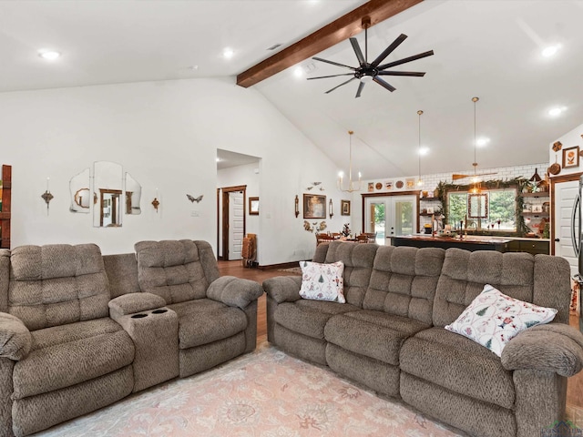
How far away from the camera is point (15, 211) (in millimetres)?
4277

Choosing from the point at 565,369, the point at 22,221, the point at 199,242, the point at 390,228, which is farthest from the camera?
the point at 390,228

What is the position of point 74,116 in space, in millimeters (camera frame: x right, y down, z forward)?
(-3022, -1413, 4699)

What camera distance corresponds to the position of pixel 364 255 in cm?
319

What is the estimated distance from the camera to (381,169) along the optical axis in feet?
29.8

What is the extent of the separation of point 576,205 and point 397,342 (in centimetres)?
474

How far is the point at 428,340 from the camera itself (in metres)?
2.16

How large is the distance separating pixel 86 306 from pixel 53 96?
11.1 feet

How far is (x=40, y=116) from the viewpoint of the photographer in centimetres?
442

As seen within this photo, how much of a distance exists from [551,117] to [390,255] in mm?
4849

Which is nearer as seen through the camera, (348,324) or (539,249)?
(348,324)

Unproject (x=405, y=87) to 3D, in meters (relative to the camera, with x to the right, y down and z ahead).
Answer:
(1.95, -2.23, 5.77)

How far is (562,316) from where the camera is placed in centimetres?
208

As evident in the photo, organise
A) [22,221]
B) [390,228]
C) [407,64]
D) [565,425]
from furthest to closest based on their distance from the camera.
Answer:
[390,228]
[407,64]
[22,221]
[565,425]

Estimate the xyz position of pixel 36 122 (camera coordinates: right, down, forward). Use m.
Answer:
(-3.31, -1.25, 4.39)

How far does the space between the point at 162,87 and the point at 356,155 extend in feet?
16.2

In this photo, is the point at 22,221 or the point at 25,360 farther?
the point at 22,221

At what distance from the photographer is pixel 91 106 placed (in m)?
4.86

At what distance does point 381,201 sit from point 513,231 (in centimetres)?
331

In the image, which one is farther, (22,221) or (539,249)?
(539,249)

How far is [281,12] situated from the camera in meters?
3.84

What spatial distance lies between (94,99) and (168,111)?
1.12 metres

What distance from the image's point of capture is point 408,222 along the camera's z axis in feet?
30.0
